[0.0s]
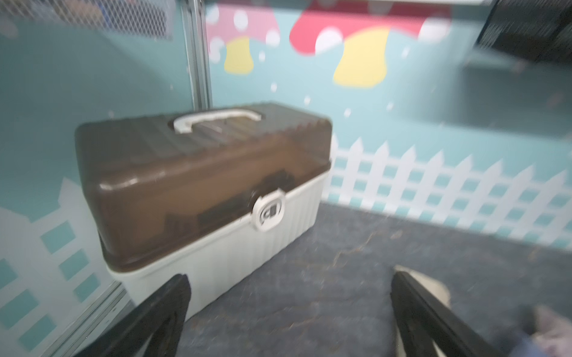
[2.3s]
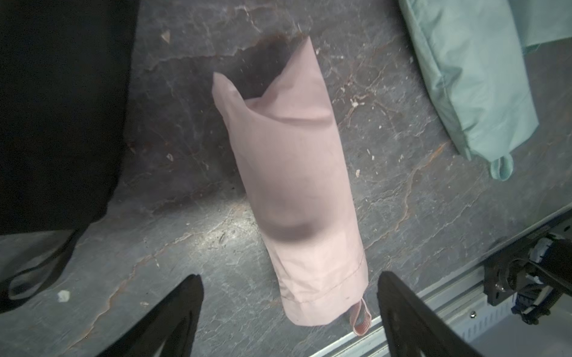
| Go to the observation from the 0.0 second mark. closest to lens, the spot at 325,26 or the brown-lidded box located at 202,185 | the brown-lidded box located at 202,185 |
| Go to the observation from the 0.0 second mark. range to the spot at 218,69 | 19.0 in |
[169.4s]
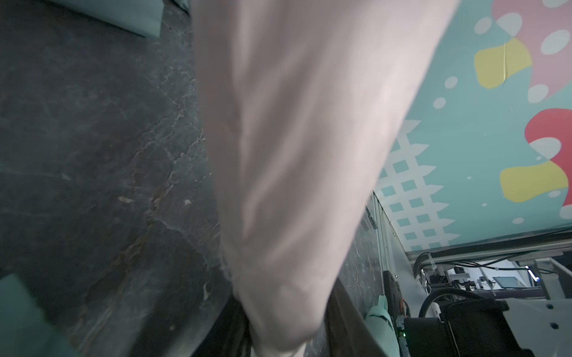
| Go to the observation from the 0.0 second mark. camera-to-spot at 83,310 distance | 12.4 in |
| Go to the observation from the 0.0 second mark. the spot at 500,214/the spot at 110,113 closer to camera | the spot at 110,113 |
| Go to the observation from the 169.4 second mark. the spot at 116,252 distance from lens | 3.4 in |
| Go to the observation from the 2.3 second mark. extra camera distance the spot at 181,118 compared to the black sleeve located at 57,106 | 1.7 in |
